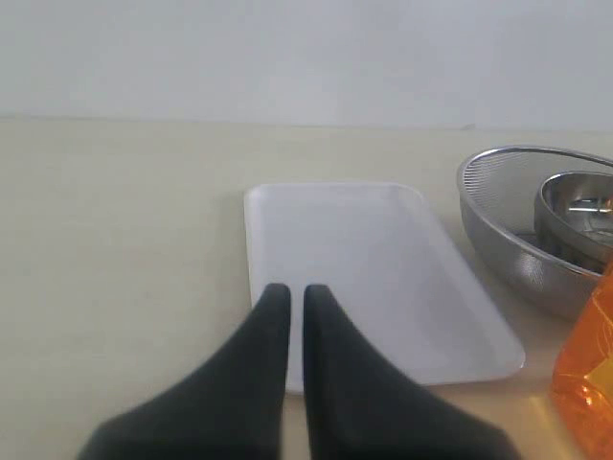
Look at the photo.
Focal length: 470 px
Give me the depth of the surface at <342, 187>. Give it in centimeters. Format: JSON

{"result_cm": 52.9}

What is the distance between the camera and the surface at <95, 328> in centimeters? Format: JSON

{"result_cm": 33.7}

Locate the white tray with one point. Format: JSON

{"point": [374, 260]}

